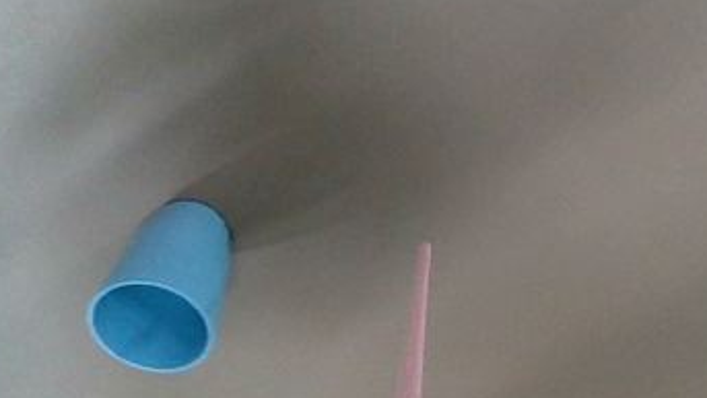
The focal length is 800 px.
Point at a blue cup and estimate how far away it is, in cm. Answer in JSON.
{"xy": [153, 316], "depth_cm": 53.2}
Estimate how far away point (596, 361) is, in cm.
66.2
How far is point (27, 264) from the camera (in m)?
0.590
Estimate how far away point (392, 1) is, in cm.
47.1
